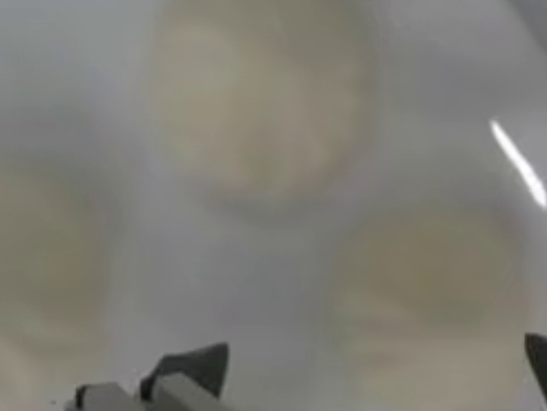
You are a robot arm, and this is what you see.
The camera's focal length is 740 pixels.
Need depth of the spot at pixel x=248, y=132 from the camera. (Unit: m) Leave out the unit. -> 0.27
How far is the spot at pixel x=135, y=150 from me, looking through this camera in m? Leave out the unit. -> 0.26
Give me the depth of the spot at pixel x=114, y=36. (Unit: m) Leave out the unit. -> 0.26
The spot at pixel x=132, y=74 is how far from the spot at pixel x=289, y=275 in m? Leave out the unit. -> 0.09
Quick check: how far is the spot at pixel x=114, y=36 from the spot at pixel x=135, y=150 in m? Leave out the unit. -> 0.04
Could you work out the distance between the spot at pixel x=70, y=298 and the spot at pixel x=264, y=356 in m? Leave out the unit. -> 0.07
